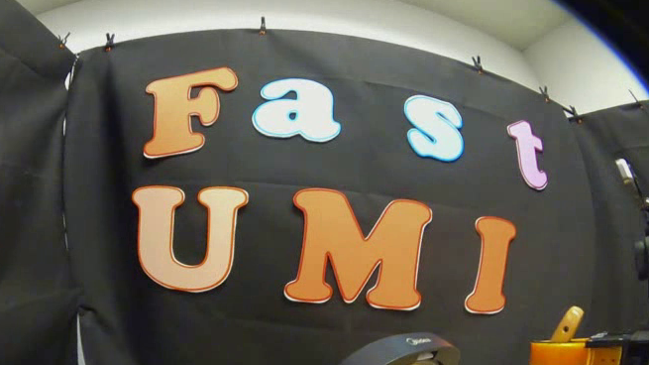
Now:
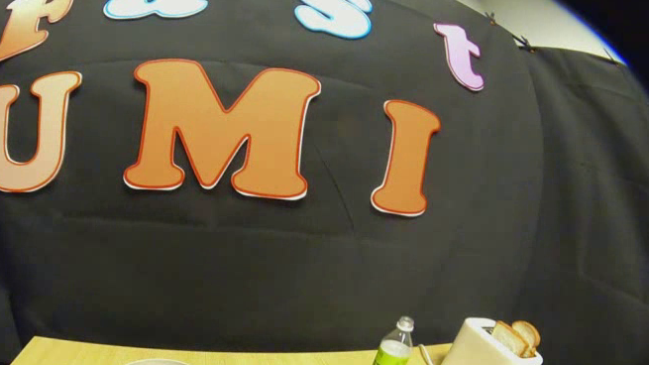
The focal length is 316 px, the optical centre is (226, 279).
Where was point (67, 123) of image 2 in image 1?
[236, 238]
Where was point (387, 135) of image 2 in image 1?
[478, 248]
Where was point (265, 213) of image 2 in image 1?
[387, 319]
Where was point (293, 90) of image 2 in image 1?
[413, 220]
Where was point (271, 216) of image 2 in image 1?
[391, 321]
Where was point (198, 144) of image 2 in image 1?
[344, 266]
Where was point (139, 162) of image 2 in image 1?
[297, 279]
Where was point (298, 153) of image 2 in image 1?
[415, 273]
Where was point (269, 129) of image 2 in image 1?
[395, 254]
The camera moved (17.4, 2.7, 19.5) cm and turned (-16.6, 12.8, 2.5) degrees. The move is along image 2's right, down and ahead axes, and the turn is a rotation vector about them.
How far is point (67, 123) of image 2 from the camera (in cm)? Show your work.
Same point in image 1: (236, 238)
Lens distortion: too large to triangulate
Depth by eye ≈ 53.4 cm
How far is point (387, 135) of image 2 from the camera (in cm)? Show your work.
Same point in image 1: (478, 248)
Lens distortion: too large to triangulate
Depth by eye ≈ 56.3 cm
